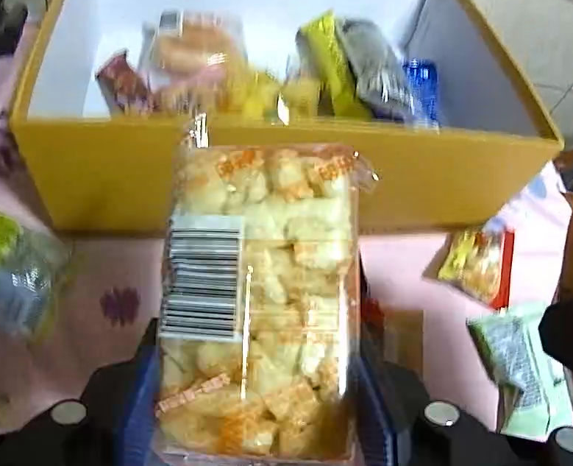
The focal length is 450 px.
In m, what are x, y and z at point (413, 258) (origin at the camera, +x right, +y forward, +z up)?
(0.094, 0.326, -0.019)

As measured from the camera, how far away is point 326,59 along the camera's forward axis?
0.366m

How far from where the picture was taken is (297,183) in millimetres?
103

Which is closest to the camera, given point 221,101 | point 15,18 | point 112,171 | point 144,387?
point 144,387

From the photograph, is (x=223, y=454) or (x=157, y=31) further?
(x=157, y=31)

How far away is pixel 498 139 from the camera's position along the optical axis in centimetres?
23.3

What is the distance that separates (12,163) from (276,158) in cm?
28.2

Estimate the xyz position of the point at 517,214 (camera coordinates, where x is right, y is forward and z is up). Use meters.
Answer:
(0.207, 0.367, 0.014)

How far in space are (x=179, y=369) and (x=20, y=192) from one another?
0.862 ft

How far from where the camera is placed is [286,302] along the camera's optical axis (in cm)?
9.6

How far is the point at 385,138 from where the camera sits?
0.220m

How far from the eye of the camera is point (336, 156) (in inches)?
4.22

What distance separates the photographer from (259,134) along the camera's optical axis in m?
0.203

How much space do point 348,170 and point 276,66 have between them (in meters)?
0.318

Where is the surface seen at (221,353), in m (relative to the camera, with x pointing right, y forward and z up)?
(-0.013, 0.093, -0.026)

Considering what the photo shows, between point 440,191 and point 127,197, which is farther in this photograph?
point 440,191

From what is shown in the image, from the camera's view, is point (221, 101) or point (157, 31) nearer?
point (221, 101)

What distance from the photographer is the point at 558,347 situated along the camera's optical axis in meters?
0.114

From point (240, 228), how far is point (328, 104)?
28.1 cm

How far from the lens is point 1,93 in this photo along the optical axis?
0.326 m

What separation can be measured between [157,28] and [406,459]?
367 mm

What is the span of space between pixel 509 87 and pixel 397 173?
0.435ft

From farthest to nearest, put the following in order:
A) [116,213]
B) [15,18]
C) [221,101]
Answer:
[15,18], [221,101], [116,213]
